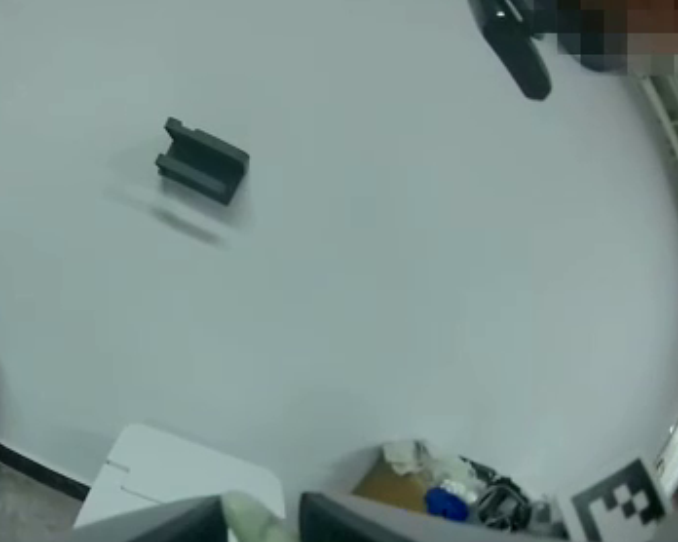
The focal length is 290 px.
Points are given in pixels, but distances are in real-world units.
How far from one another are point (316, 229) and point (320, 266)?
8.4 centimetres

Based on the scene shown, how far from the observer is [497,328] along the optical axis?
0.872m

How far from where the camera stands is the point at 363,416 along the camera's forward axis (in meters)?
0.768

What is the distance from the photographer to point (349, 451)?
2.527 feet

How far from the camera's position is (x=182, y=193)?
0.590 meters

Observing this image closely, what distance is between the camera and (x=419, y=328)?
2.587 ft

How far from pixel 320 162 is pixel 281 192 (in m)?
0.110

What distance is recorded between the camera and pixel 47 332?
490mm

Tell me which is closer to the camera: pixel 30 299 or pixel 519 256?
pixel 30 299

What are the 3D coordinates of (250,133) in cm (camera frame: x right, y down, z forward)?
(-17.7, -30.7, 62.4)

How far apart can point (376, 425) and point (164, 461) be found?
590 mm

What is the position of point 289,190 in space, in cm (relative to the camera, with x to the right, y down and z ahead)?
(-10.4, -18.1, 65.9)

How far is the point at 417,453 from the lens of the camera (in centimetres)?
77.5

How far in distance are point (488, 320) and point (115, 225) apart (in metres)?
1.004

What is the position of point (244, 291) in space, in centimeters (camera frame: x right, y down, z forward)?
(-21.1, 4.1, 64.5)

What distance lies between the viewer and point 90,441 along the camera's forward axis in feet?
1.732

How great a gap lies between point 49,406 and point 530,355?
4.957 feet

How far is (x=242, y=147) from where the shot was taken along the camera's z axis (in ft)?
2.037

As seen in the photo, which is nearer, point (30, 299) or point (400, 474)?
point (30, 299)

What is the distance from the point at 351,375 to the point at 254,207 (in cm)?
47.7

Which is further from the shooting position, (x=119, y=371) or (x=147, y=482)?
(x=119, y=371)
